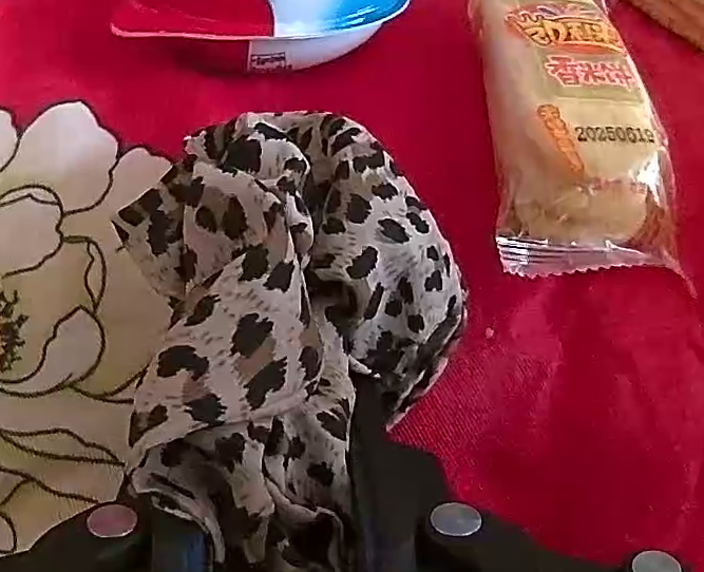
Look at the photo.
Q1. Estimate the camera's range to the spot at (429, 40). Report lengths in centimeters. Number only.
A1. 17.9

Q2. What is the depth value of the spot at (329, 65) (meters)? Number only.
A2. 0.169

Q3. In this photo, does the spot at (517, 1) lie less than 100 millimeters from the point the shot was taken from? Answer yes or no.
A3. no

